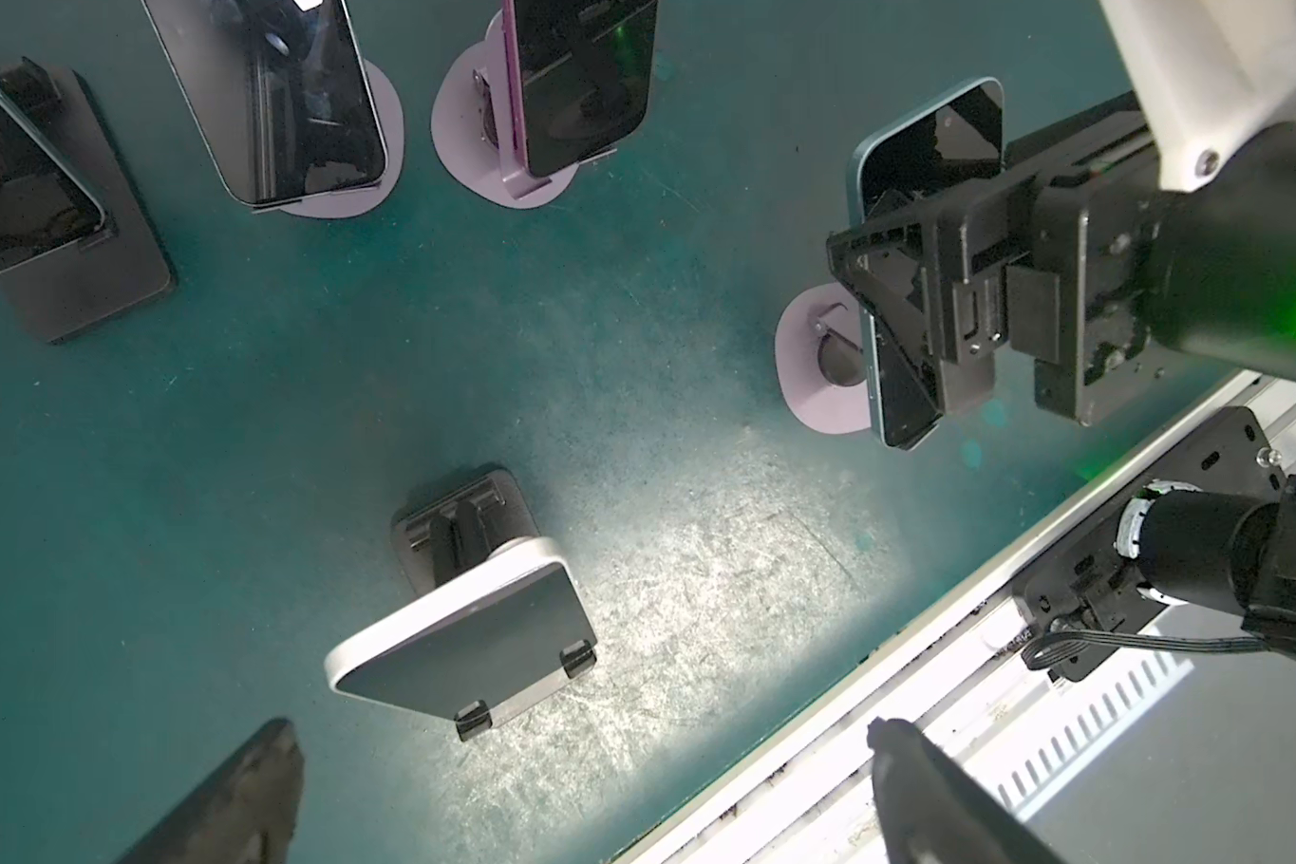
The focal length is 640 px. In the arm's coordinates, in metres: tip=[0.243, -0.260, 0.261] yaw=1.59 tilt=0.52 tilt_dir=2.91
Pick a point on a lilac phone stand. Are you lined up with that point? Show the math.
Lilac phone stand: at (471, 118)
Spot straight below the gripper: (530, 596)
Gap right in the picture ≈ -0.020 m
Gap up in the picture ≈ 0.201 m
Picture right, in the arm's axes = (cos(yaw), sin(yaw)) = (cos(1.59), sin(1.59)) = (-0.019, 1.000)
Picture up, in the arm's axes = (-sin(yaw), cos(yaw)) = (-1.000, -0.019)
Move = gap right × picture right + gap up × picture up = -0.020 × (-0.019, 1.000) + 0.201 × (-1.000, -0.019) = (-0.201, -0.024) m
Goal = tip + move = (0.243, -0.260) + (-0.201, -0.024) = (0.042, -0.284) m
Length of the move = √((-0.201)² + (-0.024)²) = 0.202 m
Lined up (within 0.02 m)? 0.202 ≥ 0.02, so no
